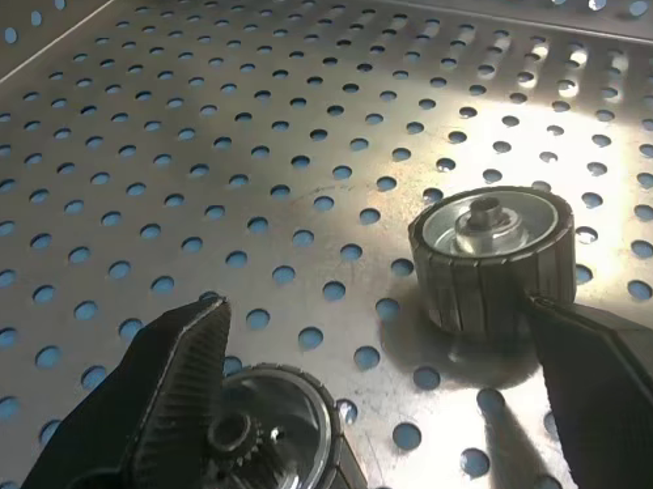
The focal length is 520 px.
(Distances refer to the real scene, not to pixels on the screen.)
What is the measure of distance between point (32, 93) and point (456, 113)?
177mm

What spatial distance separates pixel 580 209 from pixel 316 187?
0.083 meters

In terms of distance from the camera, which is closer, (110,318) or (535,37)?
(110,318)

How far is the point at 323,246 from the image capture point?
15.5 centimetres

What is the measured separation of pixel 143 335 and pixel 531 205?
8.9 cm

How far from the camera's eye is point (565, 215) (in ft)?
0.370

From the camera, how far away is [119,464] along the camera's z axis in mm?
57

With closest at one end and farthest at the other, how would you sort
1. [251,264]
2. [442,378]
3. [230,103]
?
[442,378] < [251,264] < [230,103]

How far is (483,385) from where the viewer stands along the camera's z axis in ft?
0.400

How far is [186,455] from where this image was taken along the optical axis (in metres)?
0.076

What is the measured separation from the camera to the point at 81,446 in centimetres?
6.1

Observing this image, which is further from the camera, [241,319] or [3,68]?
[3,68]

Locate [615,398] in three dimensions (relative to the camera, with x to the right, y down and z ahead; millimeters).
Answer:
(41, 22, 72)

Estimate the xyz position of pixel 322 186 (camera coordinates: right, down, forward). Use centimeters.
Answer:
(-0.1, -1.9, 17.2)

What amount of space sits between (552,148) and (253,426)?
0.472ft

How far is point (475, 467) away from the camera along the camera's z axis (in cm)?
10.9

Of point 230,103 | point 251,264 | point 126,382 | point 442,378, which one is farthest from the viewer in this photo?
point 230,103

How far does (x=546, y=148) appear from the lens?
178 mm

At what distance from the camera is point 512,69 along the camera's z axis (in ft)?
0.692

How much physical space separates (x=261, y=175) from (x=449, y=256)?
3.38 inches

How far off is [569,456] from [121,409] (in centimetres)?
7.5

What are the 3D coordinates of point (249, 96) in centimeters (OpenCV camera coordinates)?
(-3.1, -6.0, 21.1)
